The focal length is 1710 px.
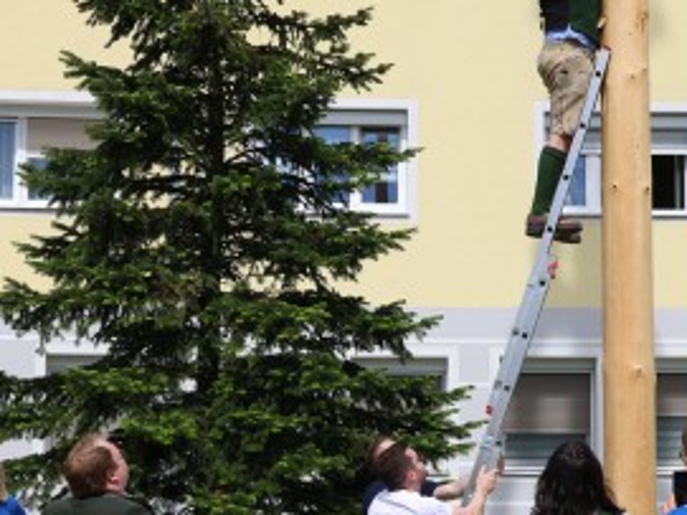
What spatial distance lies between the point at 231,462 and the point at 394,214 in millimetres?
8070

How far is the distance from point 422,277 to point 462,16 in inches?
120

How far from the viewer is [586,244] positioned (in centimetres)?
1916

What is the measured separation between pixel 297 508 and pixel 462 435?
1366mm

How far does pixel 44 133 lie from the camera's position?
64.3ft

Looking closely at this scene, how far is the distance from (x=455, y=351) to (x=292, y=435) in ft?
25.2

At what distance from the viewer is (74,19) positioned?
19.4 metres

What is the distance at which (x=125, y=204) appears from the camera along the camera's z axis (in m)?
11.9

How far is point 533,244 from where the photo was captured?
63.8 ft

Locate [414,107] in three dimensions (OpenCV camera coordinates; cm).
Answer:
(81, -170, 1950)

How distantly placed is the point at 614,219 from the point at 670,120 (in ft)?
34.1

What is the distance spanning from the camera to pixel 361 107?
19590mm

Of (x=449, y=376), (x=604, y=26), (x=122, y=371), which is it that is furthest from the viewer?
(x=449, y=376)

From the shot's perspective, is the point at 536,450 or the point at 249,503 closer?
the point at 249,503

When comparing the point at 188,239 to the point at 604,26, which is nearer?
the point at 604,26

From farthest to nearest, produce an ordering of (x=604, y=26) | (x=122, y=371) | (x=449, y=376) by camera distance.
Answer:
(x=449, y=376) → (x=122, y=371) → (x=604, y=26)

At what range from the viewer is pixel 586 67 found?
9.96 m

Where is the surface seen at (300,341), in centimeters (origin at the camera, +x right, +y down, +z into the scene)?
(-30, 58, 1193)

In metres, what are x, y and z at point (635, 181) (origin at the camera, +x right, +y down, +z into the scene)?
(1.65, -0.43, 9.62)

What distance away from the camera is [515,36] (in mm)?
19617

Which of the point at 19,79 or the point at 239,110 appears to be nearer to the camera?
the point at 239,110

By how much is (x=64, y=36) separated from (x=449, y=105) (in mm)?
4399

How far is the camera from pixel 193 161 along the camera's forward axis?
12.2m
